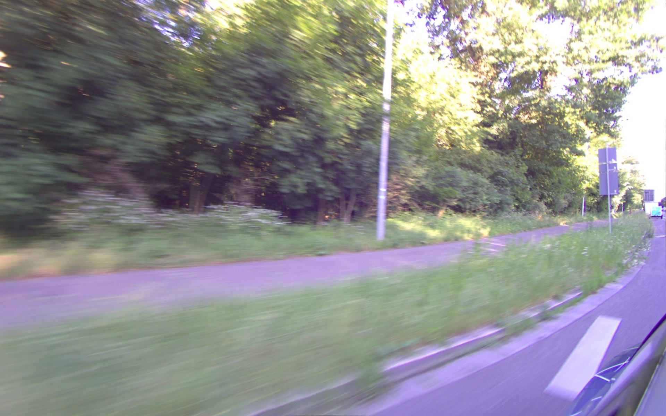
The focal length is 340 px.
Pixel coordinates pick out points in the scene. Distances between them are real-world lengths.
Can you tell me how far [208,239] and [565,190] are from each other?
98.5 ft

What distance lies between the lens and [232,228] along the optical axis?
8238mm

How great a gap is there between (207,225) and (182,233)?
1.97 feet

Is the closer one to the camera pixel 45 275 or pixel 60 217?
pixel 45 275

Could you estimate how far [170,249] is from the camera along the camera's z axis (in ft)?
23.2

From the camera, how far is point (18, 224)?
675 centimetres

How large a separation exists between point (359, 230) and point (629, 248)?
8.35 metres

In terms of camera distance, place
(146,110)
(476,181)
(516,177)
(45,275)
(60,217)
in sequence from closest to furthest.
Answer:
(45,275) < (146,110) < (60,217) < (476,181) < (516,177)

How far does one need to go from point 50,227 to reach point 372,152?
7999 millimetres

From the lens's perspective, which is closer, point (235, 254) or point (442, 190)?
point (235, 254)

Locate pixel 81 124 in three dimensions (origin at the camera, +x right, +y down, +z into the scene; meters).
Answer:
(-4.56, -1.41, 6.35)

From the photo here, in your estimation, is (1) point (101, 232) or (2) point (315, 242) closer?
(1) point (101, 232)

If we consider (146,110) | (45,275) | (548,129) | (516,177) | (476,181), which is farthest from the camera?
(548,129)

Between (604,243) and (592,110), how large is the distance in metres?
15.5

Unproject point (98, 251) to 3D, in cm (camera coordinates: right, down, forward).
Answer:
(-405, 80, 607)

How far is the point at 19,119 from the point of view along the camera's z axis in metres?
5.67

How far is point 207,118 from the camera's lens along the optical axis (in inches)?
278

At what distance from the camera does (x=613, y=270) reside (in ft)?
23.9

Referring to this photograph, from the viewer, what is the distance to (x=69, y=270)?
216 inches

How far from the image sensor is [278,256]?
7.47 metres

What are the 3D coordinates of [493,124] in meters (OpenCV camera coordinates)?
(10.54, -4.87, 21.95)

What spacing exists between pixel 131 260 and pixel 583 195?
40.1m

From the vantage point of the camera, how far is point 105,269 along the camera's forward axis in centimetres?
573
